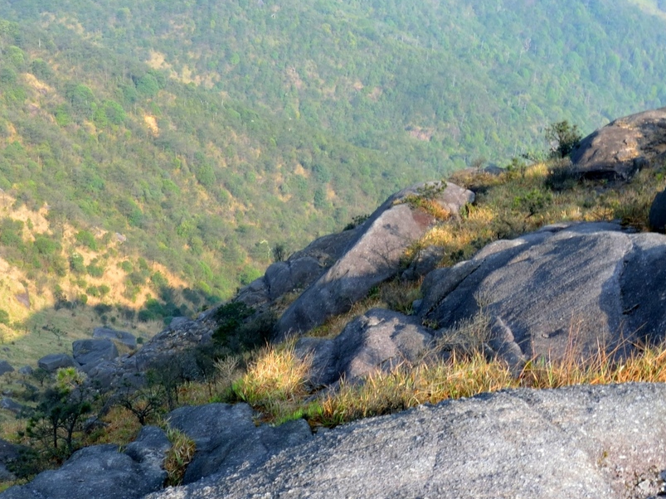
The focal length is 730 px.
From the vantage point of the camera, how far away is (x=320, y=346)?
14.3 metres

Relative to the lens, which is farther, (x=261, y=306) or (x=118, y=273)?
(x=118, y=273)

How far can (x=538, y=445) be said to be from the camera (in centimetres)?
547

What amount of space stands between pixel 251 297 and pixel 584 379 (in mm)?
24884

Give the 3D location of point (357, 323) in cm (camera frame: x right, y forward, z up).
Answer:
(37, 1399, -142)

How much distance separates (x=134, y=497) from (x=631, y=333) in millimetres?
6690

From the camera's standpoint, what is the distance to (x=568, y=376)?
22.2ft

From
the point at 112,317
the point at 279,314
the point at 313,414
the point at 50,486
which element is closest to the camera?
the point at 313,414

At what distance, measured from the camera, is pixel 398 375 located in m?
7.59

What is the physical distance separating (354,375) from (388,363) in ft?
1.91

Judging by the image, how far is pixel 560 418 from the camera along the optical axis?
576 centimetres

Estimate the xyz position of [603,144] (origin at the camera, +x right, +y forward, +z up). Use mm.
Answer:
(8445, 25605, 3310)

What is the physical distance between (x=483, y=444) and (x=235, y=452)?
3348 mm

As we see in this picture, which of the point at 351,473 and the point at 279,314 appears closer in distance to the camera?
the point at 351,473

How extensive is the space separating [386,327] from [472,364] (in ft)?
19.0

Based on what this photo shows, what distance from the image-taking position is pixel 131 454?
1076cm

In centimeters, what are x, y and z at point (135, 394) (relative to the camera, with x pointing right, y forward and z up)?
(-539, 1909, -394)

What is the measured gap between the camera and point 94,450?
1087 cm

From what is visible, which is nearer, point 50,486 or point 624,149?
point 50,486

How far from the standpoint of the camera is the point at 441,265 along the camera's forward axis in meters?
18.6

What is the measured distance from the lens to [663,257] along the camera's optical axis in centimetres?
1096

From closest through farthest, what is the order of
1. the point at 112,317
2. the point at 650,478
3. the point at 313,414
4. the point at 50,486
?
the point at 650,478 < the point at 313,414 < the point at 50,486 < the point at 112,317

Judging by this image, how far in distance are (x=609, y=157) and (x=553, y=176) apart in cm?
173
